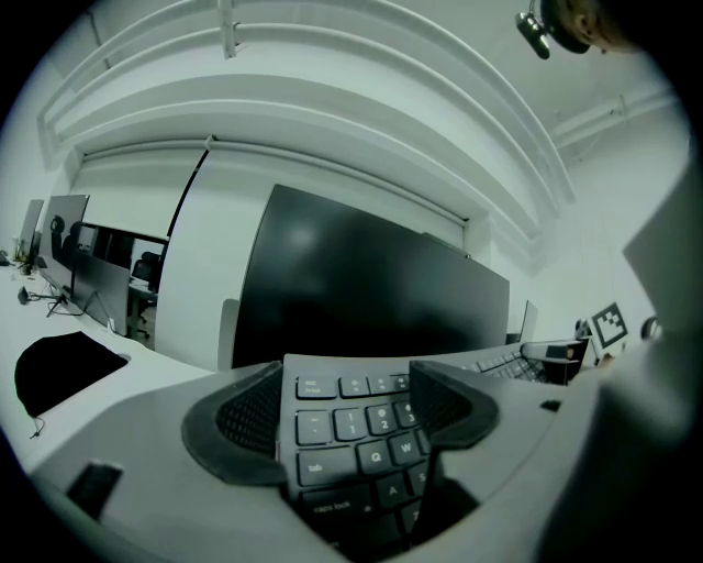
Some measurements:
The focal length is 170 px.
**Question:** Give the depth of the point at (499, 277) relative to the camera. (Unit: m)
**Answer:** 0.318

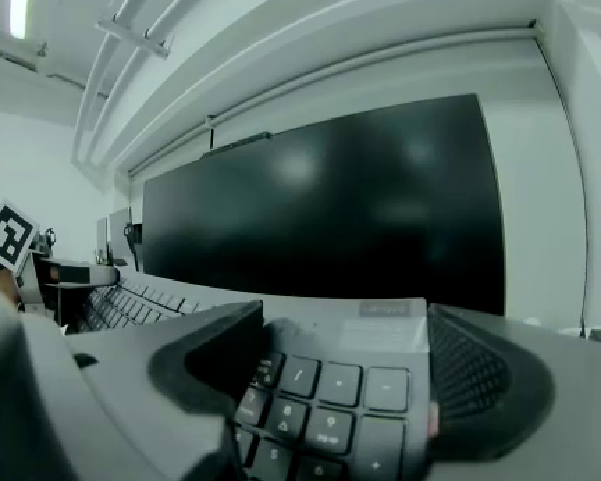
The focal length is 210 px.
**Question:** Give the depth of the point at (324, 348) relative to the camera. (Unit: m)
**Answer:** 0.086

